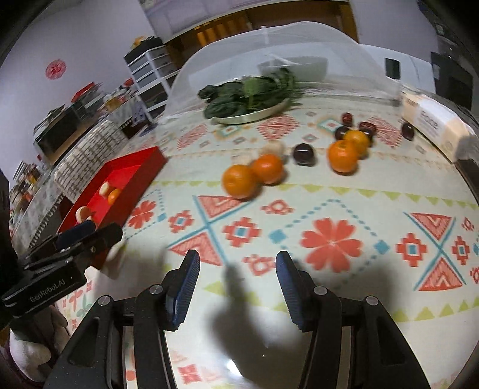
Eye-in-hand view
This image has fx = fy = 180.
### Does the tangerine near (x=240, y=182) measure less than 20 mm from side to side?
No

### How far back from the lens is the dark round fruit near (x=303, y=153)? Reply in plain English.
The camera is 191 mm from the dark round fruit near (x=303, y=153).

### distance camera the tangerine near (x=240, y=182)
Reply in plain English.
The depth is 180 mm.

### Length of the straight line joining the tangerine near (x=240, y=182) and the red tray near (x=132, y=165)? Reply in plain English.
Roughly 316 mm in a straight line.

